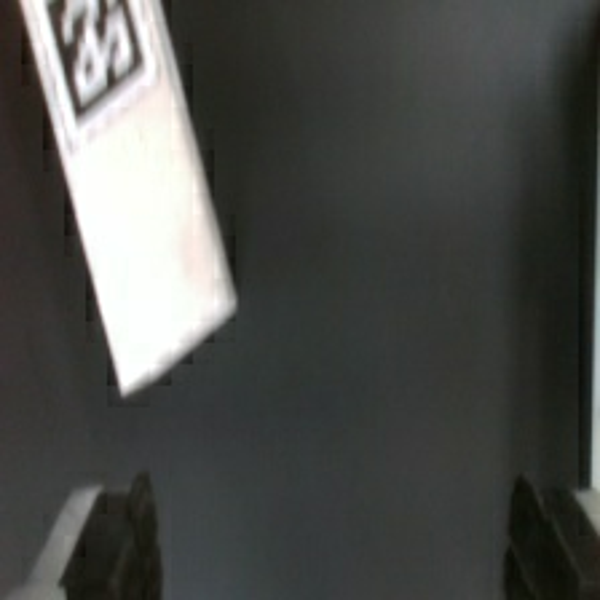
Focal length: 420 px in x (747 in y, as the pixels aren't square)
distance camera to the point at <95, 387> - 142 mm.
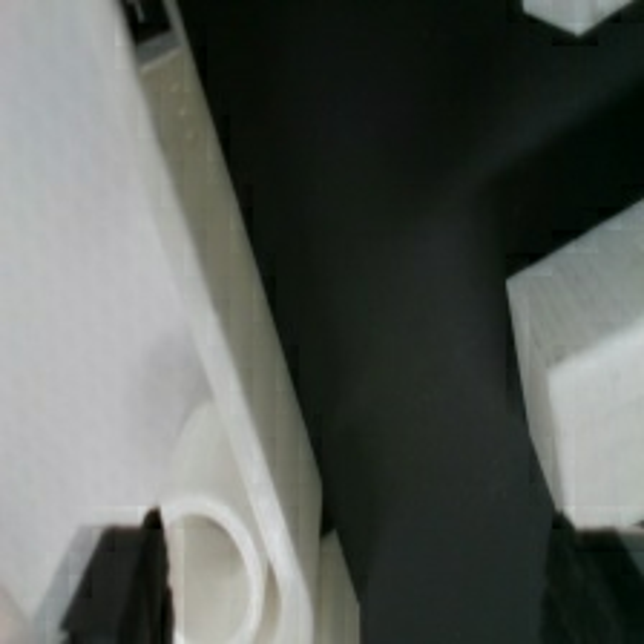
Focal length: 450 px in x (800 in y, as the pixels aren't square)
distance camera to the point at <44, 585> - 160 mm.
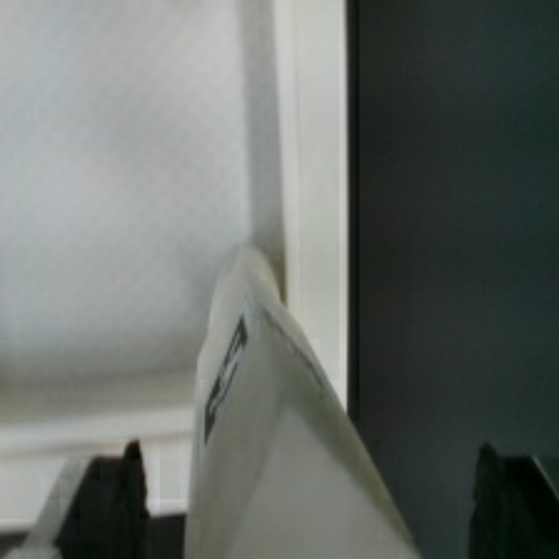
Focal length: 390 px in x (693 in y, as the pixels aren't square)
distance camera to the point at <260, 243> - 195 mm.
